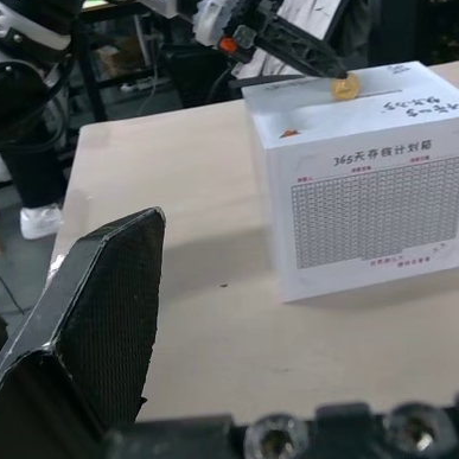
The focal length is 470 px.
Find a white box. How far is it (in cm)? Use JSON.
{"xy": [363, 176], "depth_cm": 33.5}
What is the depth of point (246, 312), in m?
0.381
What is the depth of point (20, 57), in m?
0.340
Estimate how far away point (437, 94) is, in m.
0.356
